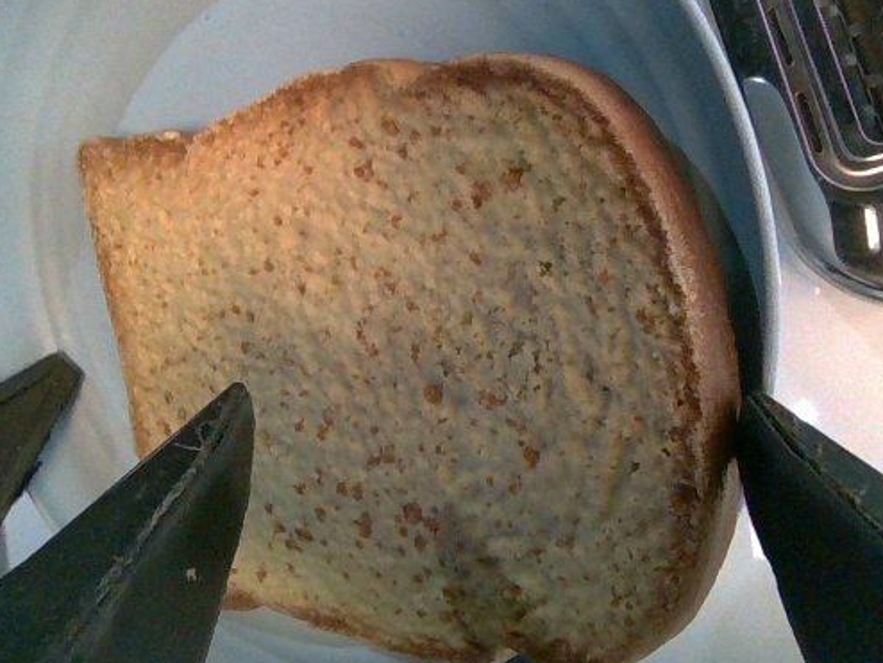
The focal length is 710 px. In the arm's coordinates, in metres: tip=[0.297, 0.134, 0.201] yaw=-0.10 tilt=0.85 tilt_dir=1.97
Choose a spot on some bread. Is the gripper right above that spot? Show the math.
Bread: at (417, 352)
Going straight down, the gripper lands at: (523, 412)
Error right in the picture ≈ -0.020 m
Error up in the picture ≈ 0.009 m
Picture right, in the arm's axes = (cos(yaw), sin(yaw)) = (cos(-0.10), sin(-0.10)) = (0.995, -0.100)
Picture up, in the arm's axes = (-sin(yaw), cos(yaw)) = (0.100, 0.995)
Move = error right × picture right + error up × picture up = -0.020 × (0.995, -0.100) + 0.009 × (0.100, 0.995) = (-0.019, 0.011) m
Goal = tip + move = (0.297, 0.134) + (-0.019, 0.011) = (0.278, 0.145) m
Length of the move = √((-0.019)² + 0.011²) = 0.022 m
Lined up (within 0.02 m)? 0.022 ≥ 0.02, so no
